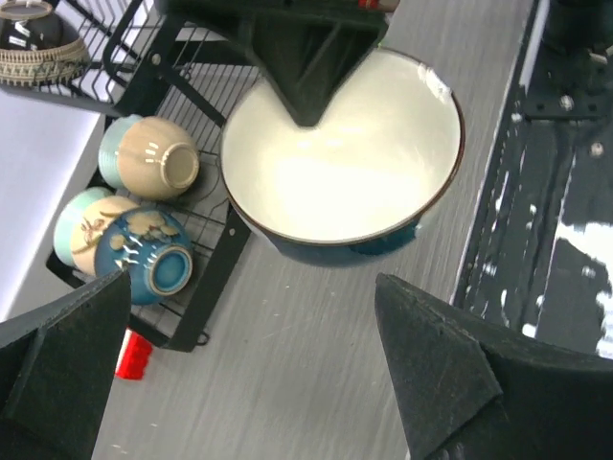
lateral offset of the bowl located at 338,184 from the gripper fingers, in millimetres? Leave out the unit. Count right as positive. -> 47
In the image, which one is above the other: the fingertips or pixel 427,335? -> the fingertips
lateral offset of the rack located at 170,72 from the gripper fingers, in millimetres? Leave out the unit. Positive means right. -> -78
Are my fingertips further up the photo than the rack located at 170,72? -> no
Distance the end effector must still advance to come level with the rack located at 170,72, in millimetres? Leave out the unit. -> 270
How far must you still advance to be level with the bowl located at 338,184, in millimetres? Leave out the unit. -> 87
